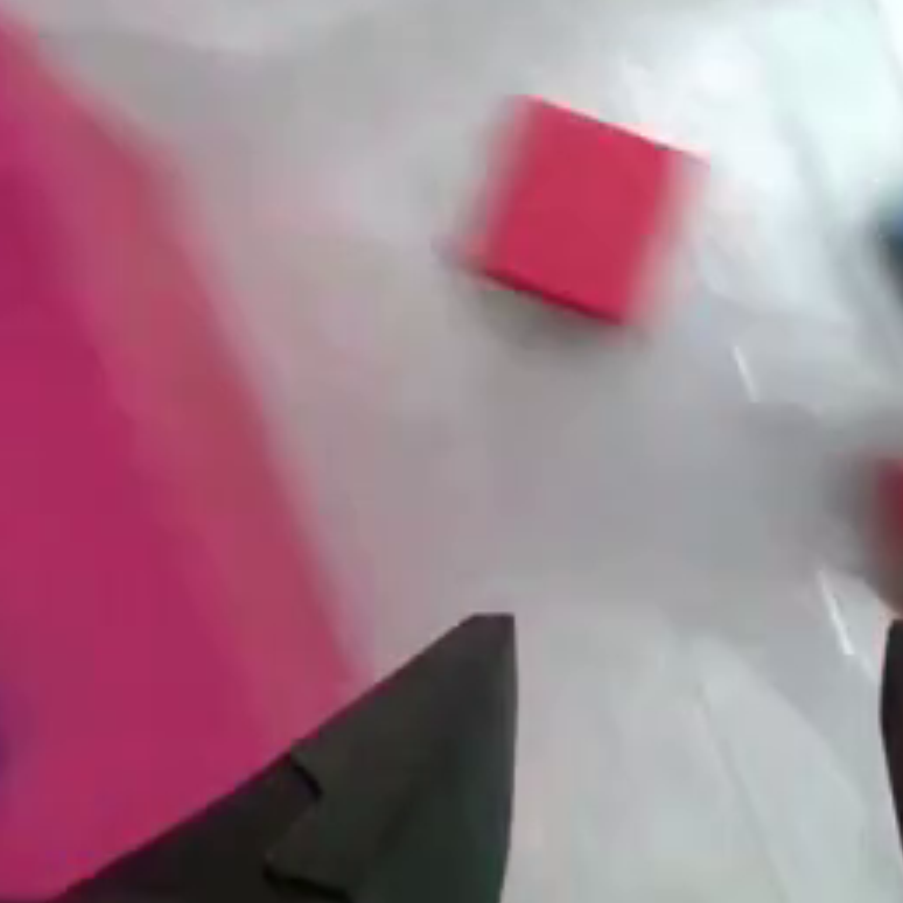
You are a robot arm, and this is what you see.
the small red block located at (586,194) physical width (centimeters):
3
the small red block located at (586,194) z-depth (centimeters):
19
